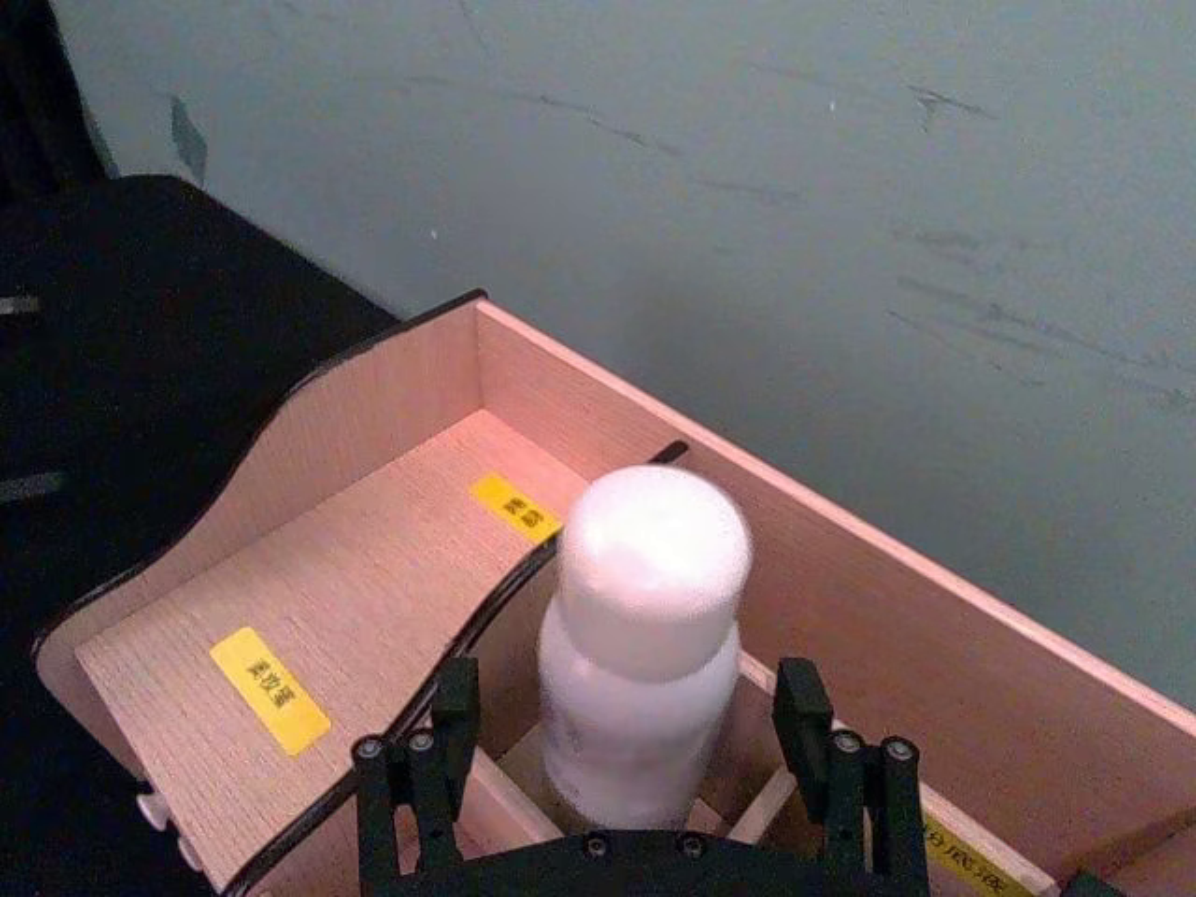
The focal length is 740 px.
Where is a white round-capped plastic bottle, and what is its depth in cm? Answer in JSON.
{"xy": [638, 634], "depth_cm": 13.0}
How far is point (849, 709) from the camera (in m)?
0.25
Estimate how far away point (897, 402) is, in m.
0.29
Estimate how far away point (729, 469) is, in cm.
23.3
